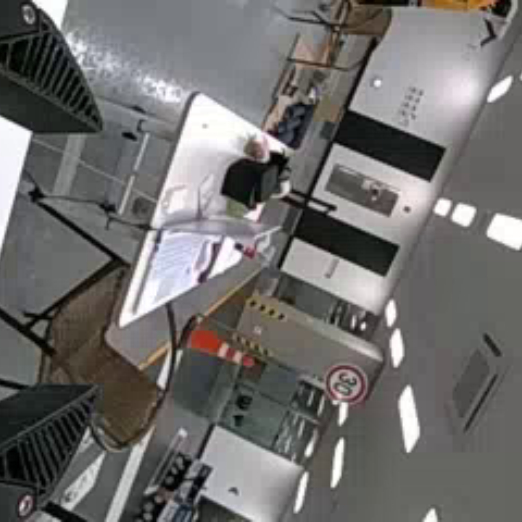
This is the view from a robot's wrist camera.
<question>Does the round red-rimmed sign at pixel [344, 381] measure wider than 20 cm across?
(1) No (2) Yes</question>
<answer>(2)</answer>
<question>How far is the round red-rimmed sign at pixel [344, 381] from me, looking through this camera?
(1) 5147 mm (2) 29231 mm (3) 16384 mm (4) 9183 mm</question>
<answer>(1)</answer>
